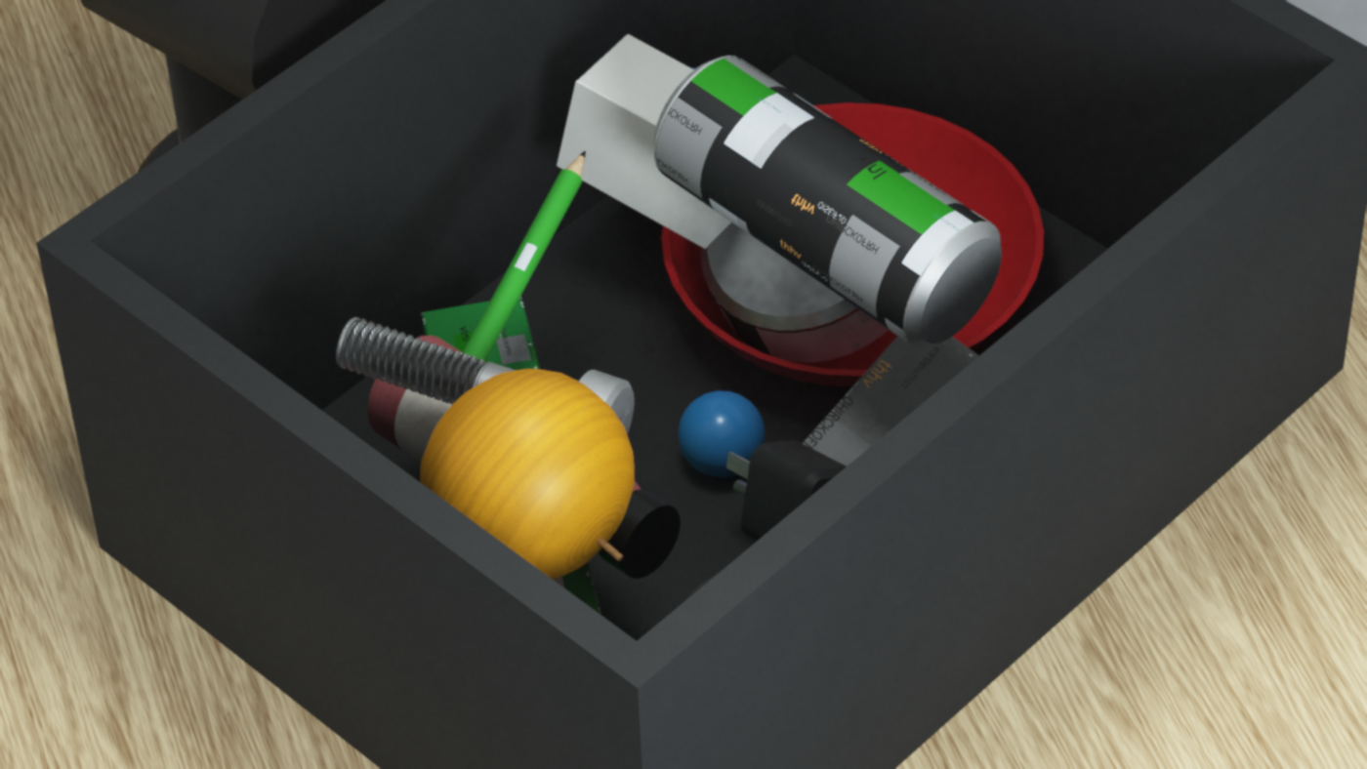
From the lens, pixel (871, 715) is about one hundred forty-four centimetres away.
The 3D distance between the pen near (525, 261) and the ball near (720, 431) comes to eleven centimetres.
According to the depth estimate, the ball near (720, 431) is one hundred fifty-five centimetres from the camera.
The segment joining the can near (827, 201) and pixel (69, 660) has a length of thirty-four centimetres.
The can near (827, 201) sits one hundred forty-six centimetres from the camera.
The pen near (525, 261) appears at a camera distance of one hundred fifty centimetres.
